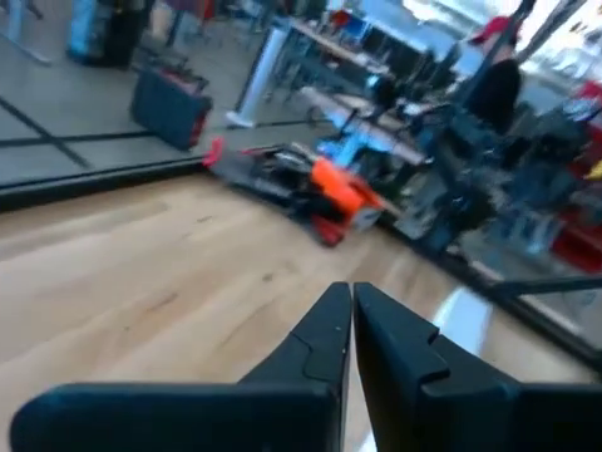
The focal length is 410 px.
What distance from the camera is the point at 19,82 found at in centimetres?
273.8

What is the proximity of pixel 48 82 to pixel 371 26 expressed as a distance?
273.1cm

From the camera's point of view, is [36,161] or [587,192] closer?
[587,192]

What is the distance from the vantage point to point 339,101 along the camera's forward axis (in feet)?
8.36

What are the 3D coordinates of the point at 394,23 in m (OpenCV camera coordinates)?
(0.864, -1.869, 3.715)

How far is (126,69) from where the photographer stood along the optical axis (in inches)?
154.10

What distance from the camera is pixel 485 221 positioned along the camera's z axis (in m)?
0.74

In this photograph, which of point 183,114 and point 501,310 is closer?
point 501,310

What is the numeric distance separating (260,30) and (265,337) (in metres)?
4.38

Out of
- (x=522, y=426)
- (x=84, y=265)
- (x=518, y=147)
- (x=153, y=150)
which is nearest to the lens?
(x=522, y=426)

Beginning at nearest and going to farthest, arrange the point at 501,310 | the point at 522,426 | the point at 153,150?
the point at 522,426 < the point at 501,310 < the point at 153,150

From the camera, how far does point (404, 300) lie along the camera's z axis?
0.61m

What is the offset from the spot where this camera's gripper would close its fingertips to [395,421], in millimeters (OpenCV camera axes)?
(3, 15, -38)

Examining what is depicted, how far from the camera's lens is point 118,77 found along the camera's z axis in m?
3.71

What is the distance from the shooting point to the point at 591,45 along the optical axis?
354.6 centimetres

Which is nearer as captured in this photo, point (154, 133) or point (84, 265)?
point (84, 265)

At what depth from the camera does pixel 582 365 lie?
72.1cm

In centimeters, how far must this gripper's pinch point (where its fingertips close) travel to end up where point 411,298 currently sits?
55.4

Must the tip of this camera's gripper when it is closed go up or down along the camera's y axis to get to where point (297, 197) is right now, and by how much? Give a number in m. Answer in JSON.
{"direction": "up", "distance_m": 0.068}

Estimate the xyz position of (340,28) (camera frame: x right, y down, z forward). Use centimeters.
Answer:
(37.7, -187.5, 384.5)

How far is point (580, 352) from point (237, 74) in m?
4.09

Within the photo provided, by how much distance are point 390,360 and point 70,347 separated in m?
0.31

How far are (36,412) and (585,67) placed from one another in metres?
4.67

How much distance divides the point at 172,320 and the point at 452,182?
0.60m

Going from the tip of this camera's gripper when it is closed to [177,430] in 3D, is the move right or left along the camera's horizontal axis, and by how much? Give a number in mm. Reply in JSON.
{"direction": "left", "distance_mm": 25}

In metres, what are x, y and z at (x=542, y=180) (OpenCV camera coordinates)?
(0.339, -0.064, 0.555)

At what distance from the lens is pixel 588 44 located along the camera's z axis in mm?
3551
